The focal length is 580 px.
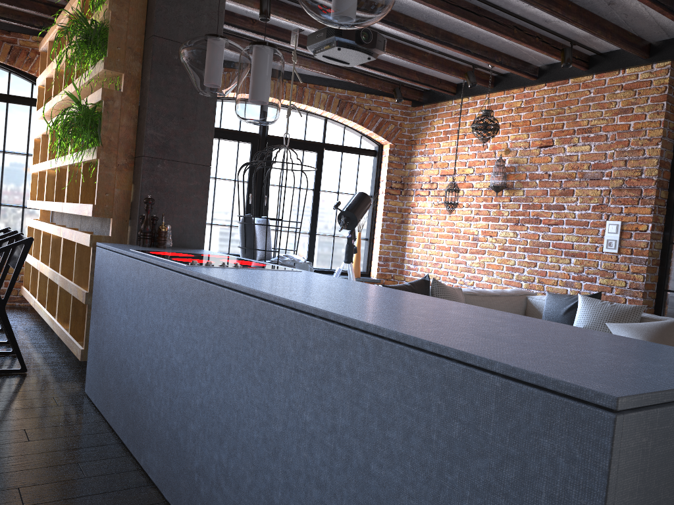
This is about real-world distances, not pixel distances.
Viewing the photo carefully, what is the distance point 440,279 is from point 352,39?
3332 millimetres

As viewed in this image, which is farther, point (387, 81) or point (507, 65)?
point (387, 81)

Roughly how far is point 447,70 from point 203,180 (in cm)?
298

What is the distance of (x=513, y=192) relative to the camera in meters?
5.60

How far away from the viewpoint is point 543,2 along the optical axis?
3783 mm

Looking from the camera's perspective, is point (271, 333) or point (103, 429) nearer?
point (271, 333)

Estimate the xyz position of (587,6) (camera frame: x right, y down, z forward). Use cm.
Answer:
(172, -171, 400)

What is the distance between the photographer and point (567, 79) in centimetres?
517

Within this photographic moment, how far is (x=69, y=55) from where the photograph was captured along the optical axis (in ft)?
14.2

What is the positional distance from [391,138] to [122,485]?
209 inches

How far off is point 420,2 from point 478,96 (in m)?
2.32

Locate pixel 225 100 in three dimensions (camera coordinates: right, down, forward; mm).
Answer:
(-1248, -1739, 6529)

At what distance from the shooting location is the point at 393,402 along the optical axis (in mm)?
1108

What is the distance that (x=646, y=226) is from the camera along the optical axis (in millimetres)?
4545

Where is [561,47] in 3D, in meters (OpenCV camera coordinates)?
(1.83, -1.70, 4.74)

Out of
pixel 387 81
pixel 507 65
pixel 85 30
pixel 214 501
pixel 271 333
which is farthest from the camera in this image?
pixel 387 81

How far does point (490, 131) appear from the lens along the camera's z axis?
19.3 feet

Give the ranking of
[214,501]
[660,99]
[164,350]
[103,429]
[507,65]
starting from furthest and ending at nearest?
[507,65] → [660,99] → [103,429] → [164,350] → [214,501]

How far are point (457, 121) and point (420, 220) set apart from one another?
45.7 inches

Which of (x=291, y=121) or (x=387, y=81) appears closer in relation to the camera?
(x=387, y=81)

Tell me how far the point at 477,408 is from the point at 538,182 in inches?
190

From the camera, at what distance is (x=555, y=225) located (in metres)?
5.21

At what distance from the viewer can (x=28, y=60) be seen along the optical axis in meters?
5.64
